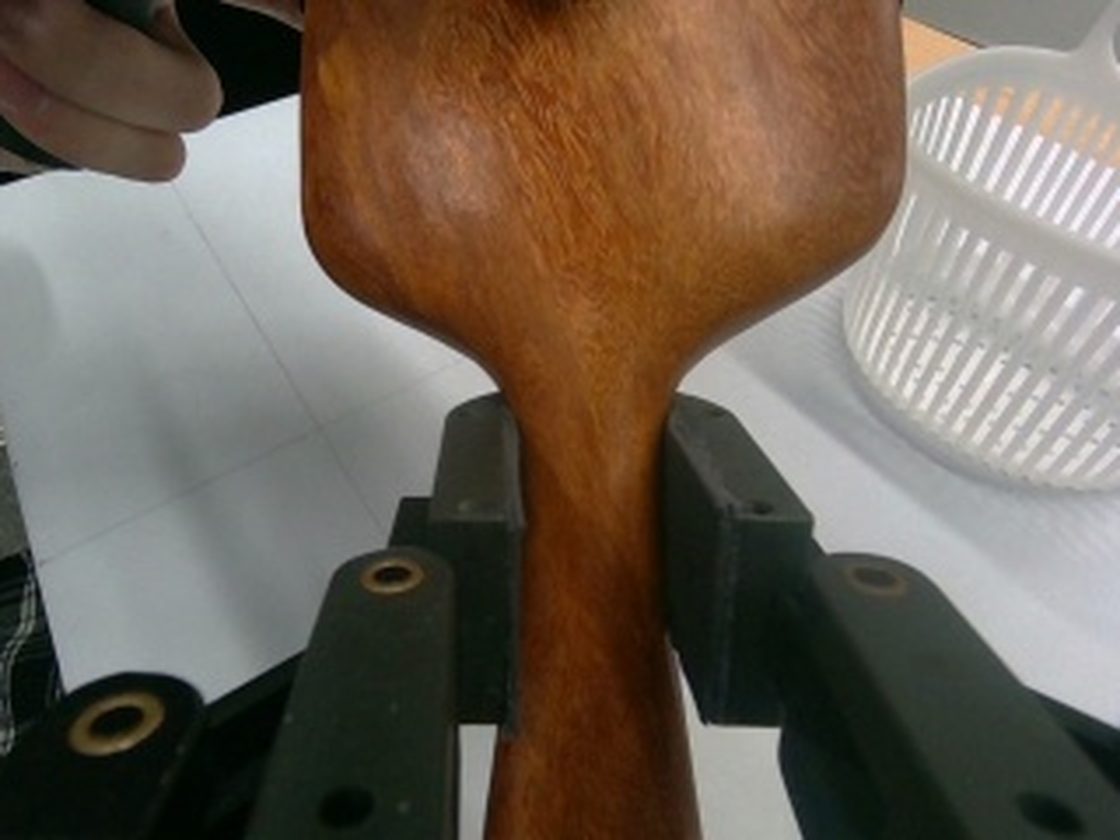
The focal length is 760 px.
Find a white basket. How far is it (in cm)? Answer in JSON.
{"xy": [1051, 302], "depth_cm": 21.1}
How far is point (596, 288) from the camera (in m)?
0.08
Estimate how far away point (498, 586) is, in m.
0.07
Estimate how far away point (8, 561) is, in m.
0.33
